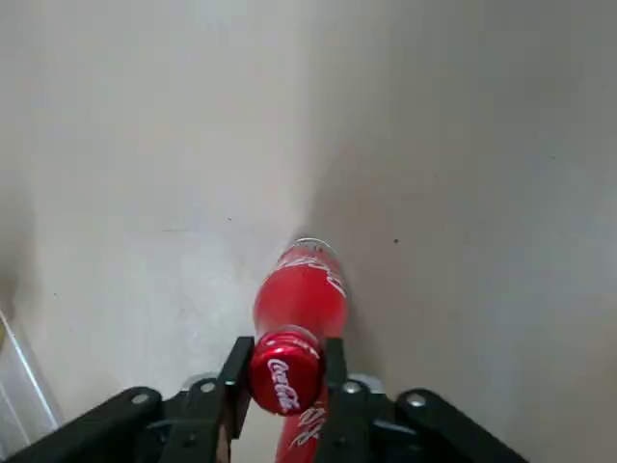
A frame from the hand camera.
<question>When you look at this photo, can you tell me which of the two, the spot at pixel 123,427 or the spot at pixel 317,193, is positioned farther away from the camera that took it?</question>
<answer>the spot at pixel 317,193</answer>
<question>what is distance of the spot at pixel 253,340 to the camera
[centimetres]</question>
<answer>14.6 cm</answer>
<question>Estimate how far from the lens the spot at pixel 587,417 is. [centimetres]</question>
<answer>32.3 cm</answer>
<question>Depth reading at the spot at pixel 366,328 (centimetres)?</question>
<answer>32.1 cm</answer>
<question>What's the depth of the spot at pixel 548,229 in this frame (centimetres)?</question>
<answer>30.3 cm</answer>
<question>Along the viewing direction, how far away is the spot at pixel 209,75 (centimetres)?</question>
<answer>29.8 cm</answer>
<question>What's the length of the vector from the spot at pixel 253,340 to the spot at pixel 587,417 (centimetres)?</question>
<answer>33.9 cm</answer>
